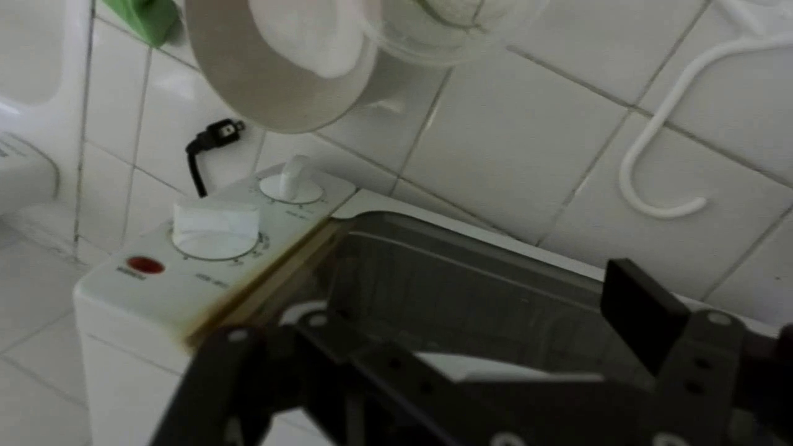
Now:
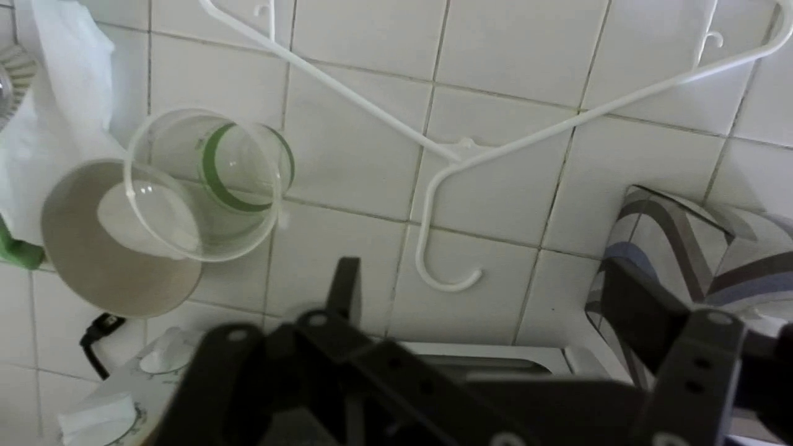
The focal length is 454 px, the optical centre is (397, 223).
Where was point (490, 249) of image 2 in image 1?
[734, 177]
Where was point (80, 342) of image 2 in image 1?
[187, 148]
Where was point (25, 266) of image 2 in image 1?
[147, 39]
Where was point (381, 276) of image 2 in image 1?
[565, 171]
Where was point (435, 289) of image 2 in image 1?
[630, 208]
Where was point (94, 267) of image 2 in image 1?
[230, 54]
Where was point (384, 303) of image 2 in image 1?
[554, 206]
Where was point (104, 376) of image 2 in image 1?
[202, 194]
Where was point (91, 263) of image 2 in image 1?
[227, 48]
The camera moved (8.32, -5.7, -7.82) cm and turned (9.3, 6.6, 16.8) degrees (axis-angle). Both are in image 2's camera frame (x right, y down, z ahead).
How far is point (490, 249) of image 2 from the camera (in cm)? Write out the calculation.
Same point in image 1: (734, 177)
Lens distortion: small
Corrected for the turn = (734, 177) rotated by (-9.3, -6.6, -16.8) degrees = (640, 171)
Shift in x = 640 - 490 = 150 px
Pixels from centre = 640 - 397 = 243 px
Depth = (focal length * move right - pixels from centre * move ahead) / shift = (454 * 8.32 - 243 * (-7.82)) / 150 = (3777.28 - (-1900.26)) / 150 = 5677.54 / 150 = 37.9 cm
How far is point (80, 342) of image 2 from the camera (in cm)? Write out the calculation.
Same point in image 1: (187, 148)
Lens distortion: small
Corrected for the turn = (187, 148) rotated by (-9.3, -6.6, -16.8) degrees = (118, 294)
Shift in y = 294 - 342 = -48 px
Pixels from centre = 294 - 223 = 71 px
Depth = (focal length * move down - pixels from centre * move ahead) / shift = (454 * (-5.7) - 71 * (-7.82)) / (-48) = (-2587.8 - (-555.22)) / (-48) = -2032.58 / (-48) = 42.3 cm
